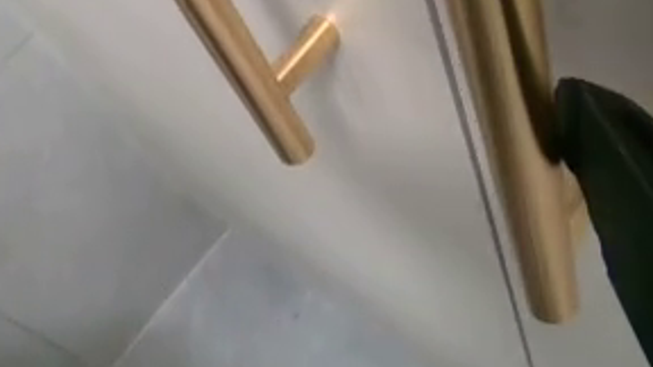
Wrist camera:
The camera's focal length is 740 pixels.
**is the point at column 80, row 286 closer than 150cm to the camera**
yes

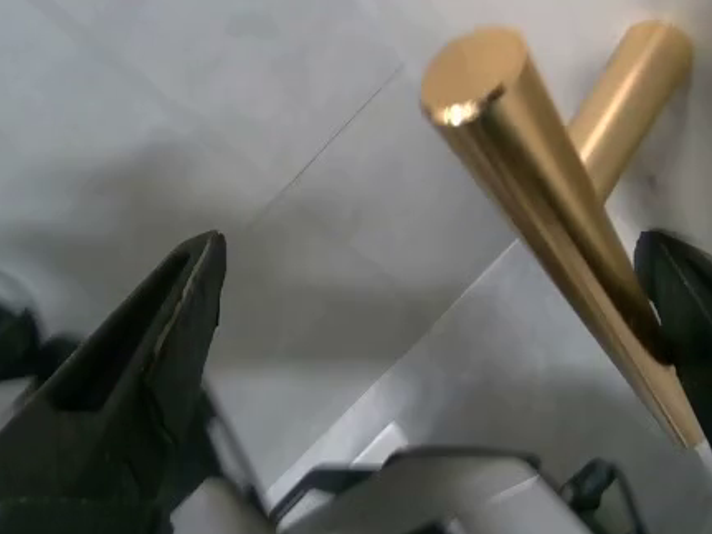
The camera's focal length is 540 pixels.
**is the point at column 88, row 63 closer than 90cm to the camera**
yes

